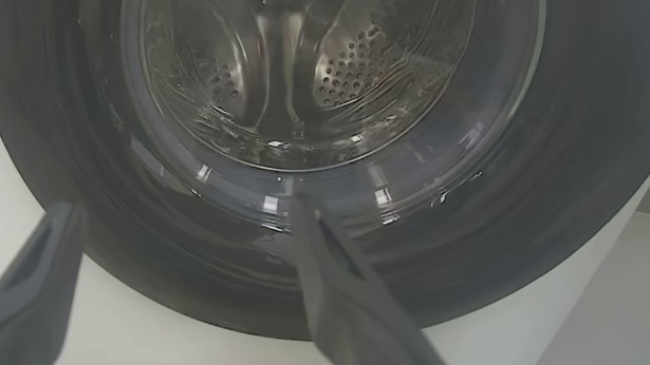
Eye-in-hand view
Guess how far the door at (33, 14) is from the lens.
29.4 cm

From the camera, how far is the surface at (497, 341)?
55.5 cm

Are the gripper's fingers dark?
Yes, the gripper's fingers are dark grey.

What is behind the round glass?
A metal drum with holes

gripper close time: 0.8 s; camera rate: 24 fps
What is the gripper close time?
The gripper close time is 0.8 s.

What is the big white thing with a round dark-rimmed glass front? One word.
Washer

